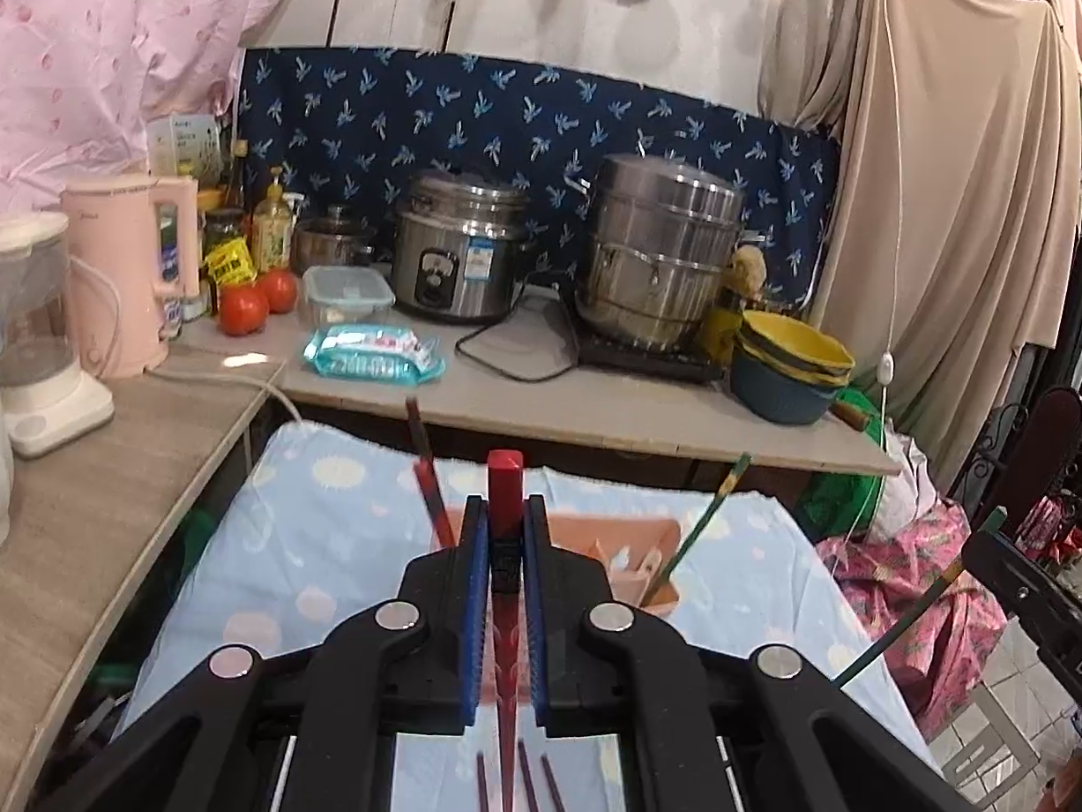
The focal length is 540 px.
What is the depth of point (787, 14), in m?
1.023
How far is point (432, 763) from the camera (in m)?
0.303
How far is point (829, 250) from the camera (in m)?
1.103
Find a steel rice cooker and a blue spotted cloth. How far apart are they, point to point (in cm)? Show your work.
Steel rice cooker: pixel (461, 232), depth ≈ 92.2 cm
Blue spotted cloth: pixel (319, 535), depth ≈ 48.2 cm
Difference in the image plane ≈ 40.9 cm
Depth difference = 92.2 - 48.2 = 44.0 cm
Total distance = √(difference in the image plane² + depth difference²) = √(40.9² + 44.0²) = 60.1 cm
